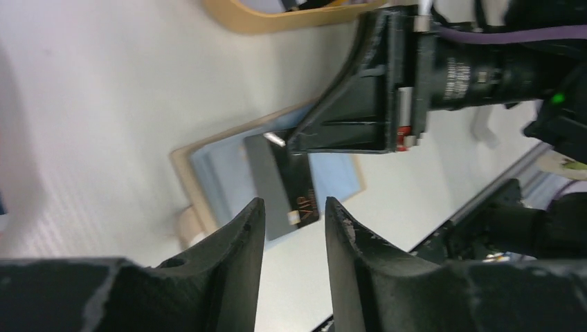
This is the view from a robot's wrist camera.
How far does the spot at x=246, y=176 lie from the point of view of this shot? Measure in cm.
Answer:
I'd estimate 23.1 cm.
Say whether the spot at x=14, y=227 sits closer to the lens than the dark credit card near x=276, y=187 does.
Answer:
Yep
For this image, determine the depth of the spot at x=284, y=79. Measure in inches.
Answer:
I'd estimate 10.4 in.
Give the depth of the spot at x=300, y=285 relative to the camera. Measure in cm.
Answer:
About 27.3 cm from the camera.
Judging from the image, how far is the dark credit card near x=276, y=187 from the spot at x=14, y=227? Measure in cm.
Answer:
Close to 16.5 cm.
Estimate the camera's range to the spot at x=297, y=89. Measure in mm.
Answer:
Depth: 271 mm.
